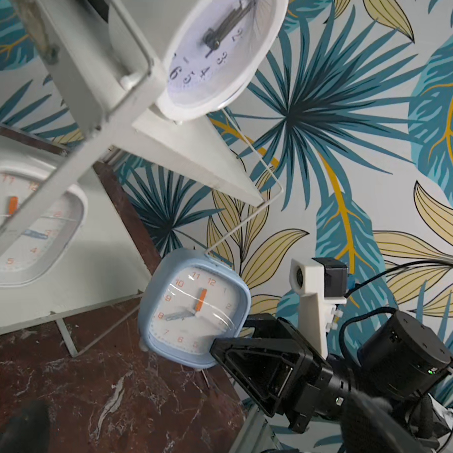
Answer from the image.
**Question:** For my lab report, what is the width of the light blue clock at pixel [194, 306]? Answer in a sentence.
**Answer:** Side to side, the width of the light blue clock at pixel [194, 306] is about 9.5cm.

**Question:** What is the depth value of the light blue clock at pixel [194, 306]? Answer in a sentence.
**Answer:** The range from the camera to the light blue clock at pixel [194, 306] is 30.4cm.

